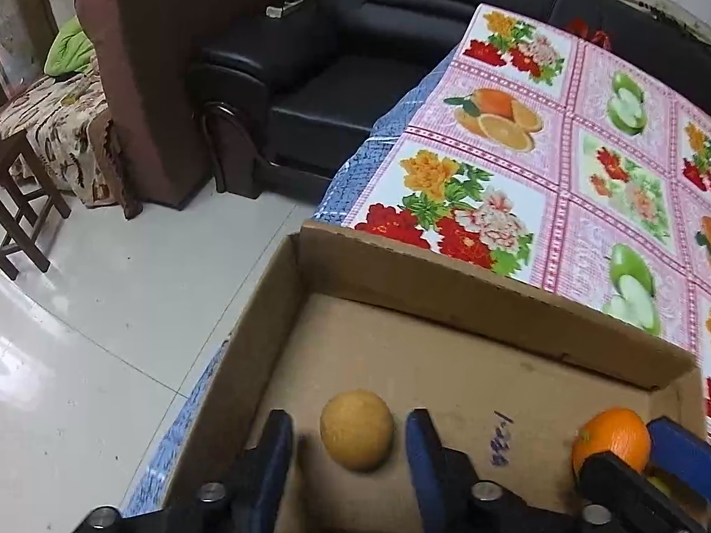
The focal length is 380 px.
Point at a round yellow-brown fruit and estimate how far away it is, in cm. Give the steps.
Position in the image: (356, 437)
Edge pixels: (320, 441), (394, 424)
Apparent size = sqrt((394 - 320)^2 + (441 - 424)^2) = 76 px
Physical size: about 2.5 cm
Depth = focal length * physical size / apparent size = 380 * 2.5 / 76 = 12.5 cm
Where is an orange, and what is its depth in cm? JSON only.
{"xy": [612, 439], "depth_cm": 11.1}
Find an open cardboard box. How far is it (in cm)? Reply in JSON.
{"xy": [489, 301], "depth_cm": 13.4}
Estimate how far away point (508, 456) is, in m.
0.130
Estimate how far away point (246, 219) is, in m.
1.162
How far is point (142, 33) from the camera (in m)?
0.622
